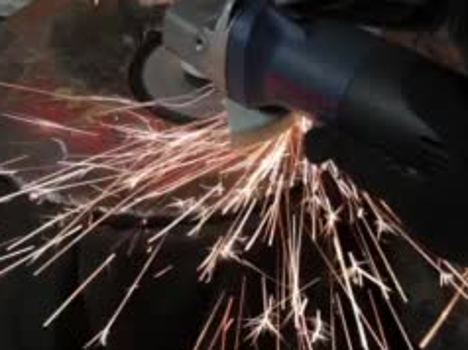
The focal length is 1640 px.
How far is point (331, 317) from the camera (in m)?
1.458
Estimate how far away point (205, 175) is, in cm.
139.4
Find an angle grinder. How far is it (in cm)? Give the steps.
Location: (303, 65)
Edges: (170, 6), (441, 140)
Apparent span = sqrt((441 - 170)^2 + (140 - 6)^2) = 302 px
Physical span ≈ 22.0 cm
Depth = focal length * physical span / apparent span = 1640 * 22.0 / 302 = 119.5 cm
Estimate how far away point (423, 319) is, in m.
1.353
